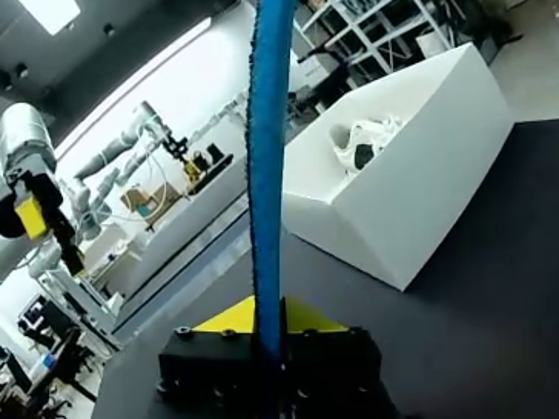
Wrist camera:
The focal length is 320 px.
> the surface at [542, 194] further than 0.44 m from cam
Nope.
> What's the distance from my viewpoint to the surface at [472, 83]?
0.329 m.
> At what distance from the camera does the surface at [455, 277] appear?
0.290 m.
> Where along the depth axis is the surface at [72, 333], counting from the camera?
1.748 m.
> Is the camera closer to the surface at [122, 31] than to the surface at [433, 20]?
Nope.
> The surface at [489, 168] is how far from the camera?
0.357 m.
